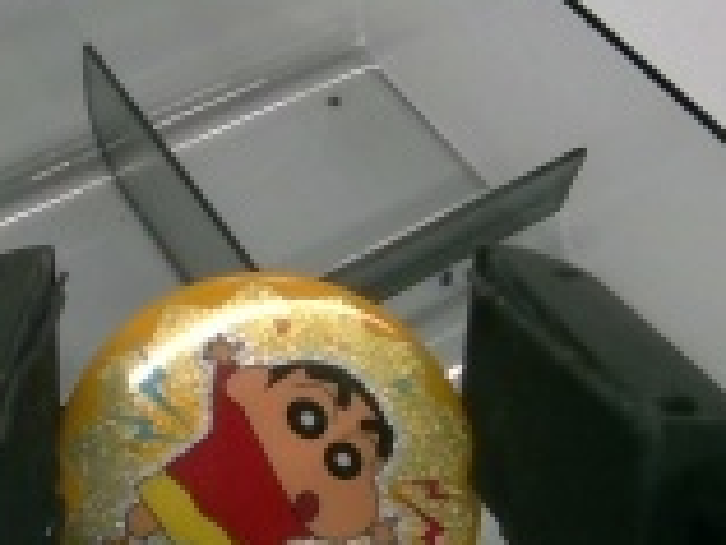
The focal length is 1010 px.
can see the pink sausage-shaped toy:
No.
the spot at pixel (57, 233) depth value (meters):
0.170
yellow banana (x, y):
Not found.
